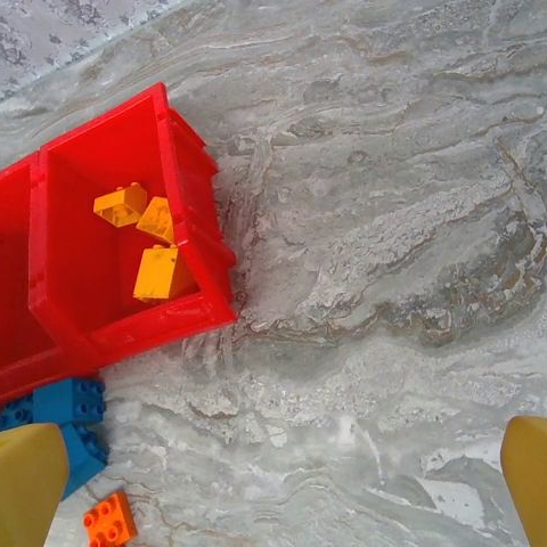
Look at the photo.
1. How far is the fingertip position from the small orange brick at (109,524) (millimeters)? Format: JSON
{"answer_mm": 277}
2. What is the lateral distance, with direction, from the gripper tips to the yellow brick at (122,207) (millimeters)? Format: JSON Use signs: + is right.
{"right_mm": -134}
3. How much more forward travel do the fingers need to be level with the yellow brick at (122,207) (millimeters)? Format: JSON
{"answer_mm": 299}
